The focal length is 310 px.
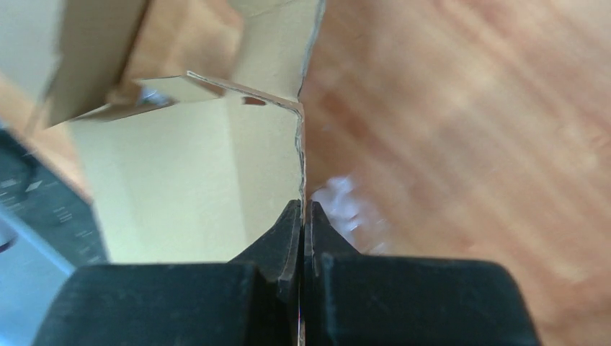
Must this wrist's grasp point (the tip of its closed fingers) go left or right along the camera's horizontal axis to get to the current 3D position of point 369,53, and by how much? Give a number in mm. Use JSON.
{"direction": "right", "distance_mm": 50}

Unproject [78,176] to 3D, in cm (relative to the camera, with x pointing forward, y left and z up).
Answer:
(33.5, 24.4, -0.6)

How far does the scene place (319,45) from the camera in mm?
205

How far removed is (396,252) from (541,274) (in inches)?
3.91

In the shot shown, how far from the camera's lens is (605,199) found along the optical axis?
0.188 m

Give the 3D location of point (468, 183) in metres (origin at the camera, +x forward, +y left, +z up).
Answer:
(0.209, -0.113, -0.008)

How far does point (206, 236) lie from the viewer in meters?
0.259

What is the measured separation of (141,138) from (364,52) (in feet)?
0.587

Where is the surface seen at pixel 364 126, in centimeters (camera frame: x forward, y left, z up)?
(21.7, -4.3, 3.1)

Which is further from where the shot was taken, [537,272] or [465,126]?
[537,272]

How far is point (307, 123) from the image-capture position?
23.0cm

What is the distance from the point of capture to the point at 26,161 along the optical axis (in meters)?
0.343

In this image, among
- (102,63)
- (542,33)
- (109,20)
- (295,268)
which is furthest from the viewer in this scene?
(102,63)

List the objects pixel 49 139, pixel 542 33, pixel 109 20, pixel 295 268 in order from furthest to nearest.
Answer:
pixel 49 139, pixel 109 20, pixel 542 33, pixel 295 268

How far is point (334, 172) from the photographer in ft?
0.780

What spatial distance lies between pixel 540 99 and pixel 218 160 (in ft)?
0.701

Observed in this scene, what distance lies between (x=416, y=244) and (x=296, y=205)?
14.4 centimetres

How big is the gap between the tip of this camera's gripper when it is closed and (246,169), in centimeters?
9.4

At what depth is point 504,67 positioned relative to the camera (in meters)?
0.179

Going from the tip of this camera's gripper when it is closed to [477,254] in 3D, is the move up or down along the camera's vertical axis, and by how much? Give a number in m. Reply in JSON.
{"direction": "down", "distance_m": 0.044}

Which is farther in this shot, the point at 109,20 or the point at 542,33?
the point at 109,20

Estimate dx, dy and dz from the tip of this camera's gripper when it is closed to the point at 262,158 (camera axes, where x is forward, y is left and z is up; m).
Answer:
(0.081, 0.024, 0.028)

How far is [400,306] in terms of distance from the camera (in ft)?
0.101

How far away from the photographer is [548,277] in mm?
216

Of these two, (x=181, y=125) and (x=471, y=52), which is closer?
(x=471, y=52)

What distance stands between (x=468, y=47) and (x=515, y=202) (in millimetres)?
106

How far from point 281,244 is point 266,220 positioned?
15.6 centimetres
